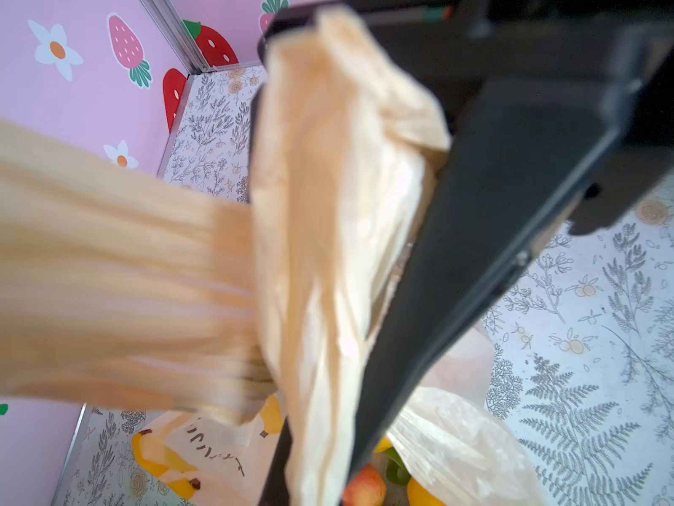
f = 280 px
Of the surface at (569, 44) and the surface at (593, 386), which has the smaller depth?
A: the surface at (593, 386) B: the surface at (569, 44)
Answer: B: the surface at (569, 44)
Distance between the apple at pixel (364, 485) and the surface at (569, 44) please
A: 135.0cm B: 15.8cm C: 66.0cm D: 32.3cm
Answer: D: 32.3cm
what depth is the surface at (42, 79) at
A: 33.9cm B: 54.9cm
Answer: A: 33.9cm
How far is the surface at (616, 481) from the surface at (593, 386)?
A: 4.5cm B: 7.4cm C: 12.0cm D: 2.8cm
Answer: B: 7.4cm
